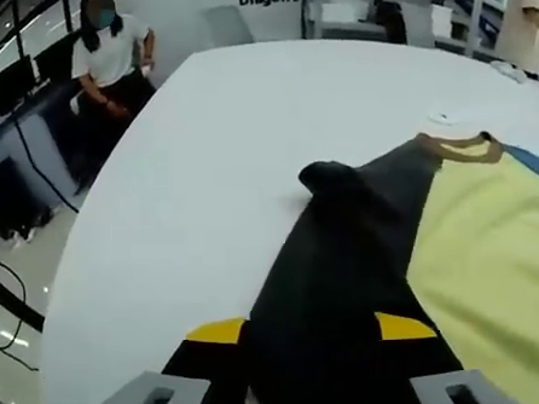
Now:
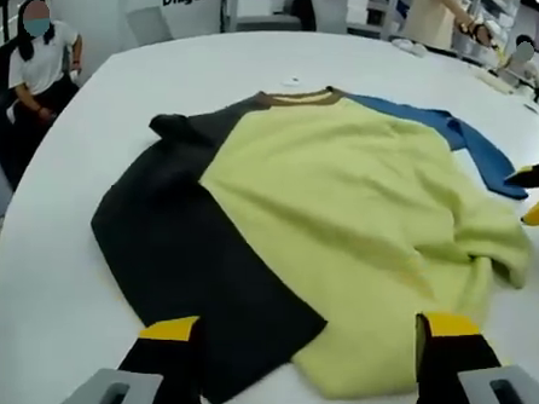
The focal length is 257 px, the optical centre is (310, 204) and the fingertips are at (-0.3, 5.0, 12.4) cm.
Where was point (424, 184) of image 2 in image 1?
out of view
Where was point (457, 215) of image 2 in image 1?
out of view
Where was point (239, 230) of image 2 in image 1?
[464, 367]
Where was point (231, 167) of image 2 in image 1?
[435, 262]
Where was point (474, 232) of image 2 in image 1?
out of view
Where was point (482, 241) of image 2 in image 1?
out of view
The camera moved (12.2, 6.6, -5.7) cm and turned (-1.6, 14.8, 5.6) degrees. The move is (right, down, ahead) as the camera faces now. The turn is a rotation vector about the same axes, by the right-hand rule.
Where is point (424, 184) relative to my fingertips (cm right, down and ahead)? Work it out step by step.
Match in image 1: out of view, so can't triangulate
Estimated depth ≈ 26.3 cm
Right of the camera ≈ 12.6 cm
Down from the camera ≈ -2.2 cm
From the fingertips = (right, down, depth) - fingertips = (12.6, -2.2, 26.3) - (-0.3, 5.0, 12.4) = (12.9, -7.2, 13.9) cm
Between the fingers? no
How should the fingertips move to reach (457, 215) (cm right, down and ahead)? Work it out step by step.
Match in image 1: out of view, so can't triangulate
Estimated depth ≈ 20.9 cm
Right of the camera ≈ 13.6 cm
Down from the camera ≈ 1.0 cm
From the fingertips = (right, down, depth) - fingertips = (13.6, 1.0, 20.9) - (-0.3, 5.0, 12.4) = (13.9, -4.0, 8.5) cm
Between the fingers? no
